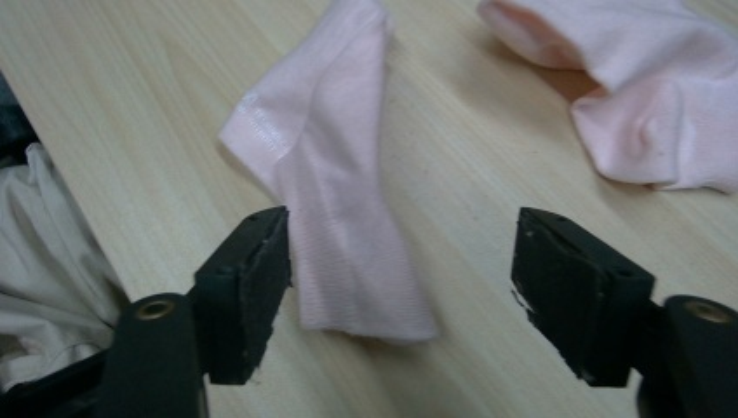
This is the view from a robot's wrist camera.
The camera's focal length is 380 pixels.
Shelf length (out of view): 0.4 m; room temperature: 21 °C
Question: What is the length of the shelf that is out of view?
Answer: The shelf is 0.4 m long.

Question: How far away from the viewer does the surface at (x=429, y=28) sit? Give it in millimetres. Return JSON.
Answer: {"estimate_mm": 182}

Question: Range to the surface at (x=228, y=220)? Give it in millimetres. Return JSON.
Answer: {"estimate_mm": 151}

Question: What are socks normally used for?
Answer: They are worn on the feet to keep them warm and comfortable.

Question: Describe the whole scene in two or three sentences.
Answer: Two pale pink socks lie on a light wood-grain surface, one near the middle and the other crumpled toward the upper right. The black jaws of a gripper reach in from the bottom corners. Some wrinkled pale fabric is visible beyond the edge of the surface on the left.

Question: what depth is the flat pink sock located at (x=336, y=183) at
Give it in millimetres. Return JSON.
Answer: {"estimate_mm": 150}

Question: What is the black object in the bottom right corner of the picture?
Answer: It is one of the gripper's jaws.

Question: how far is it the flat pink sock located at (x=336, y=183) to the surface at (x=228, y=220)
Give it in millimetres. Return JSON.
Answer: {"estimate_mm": 46}

